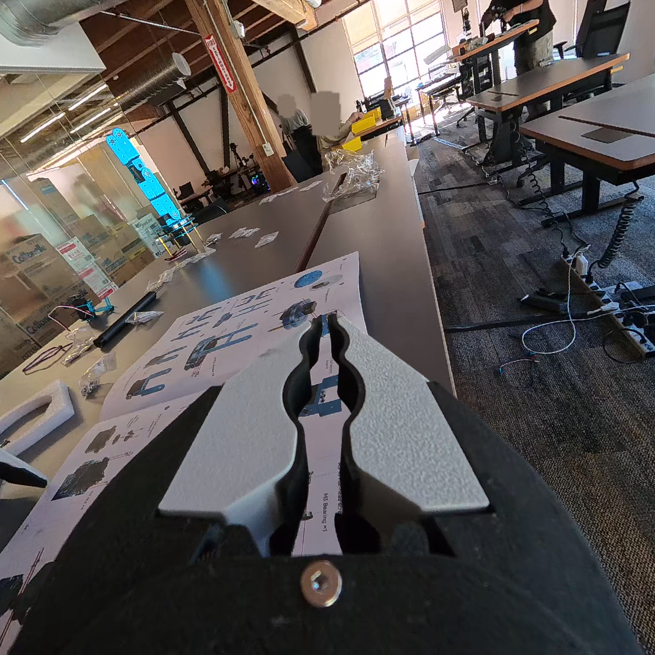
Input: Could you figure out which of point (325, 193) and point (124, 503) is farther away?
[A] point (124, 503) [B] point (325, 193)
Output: B
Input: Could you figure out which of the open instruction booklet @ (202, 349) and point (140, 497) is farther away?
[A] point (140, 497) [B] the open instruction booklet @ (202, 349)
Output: B
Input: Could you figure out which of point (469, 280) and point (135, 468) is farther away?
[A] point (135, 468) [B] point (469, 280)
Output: B
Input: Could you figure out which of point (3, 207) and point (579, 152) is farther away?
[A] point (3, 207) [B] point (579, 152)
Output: A
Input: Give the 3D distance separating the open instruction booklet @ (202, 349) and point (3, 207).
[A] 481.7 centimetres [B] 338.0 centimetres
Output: B
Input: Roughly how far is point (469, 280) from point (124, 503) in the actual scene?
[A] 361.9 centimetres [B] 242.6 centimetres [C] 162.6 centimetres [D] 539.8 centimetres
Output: B
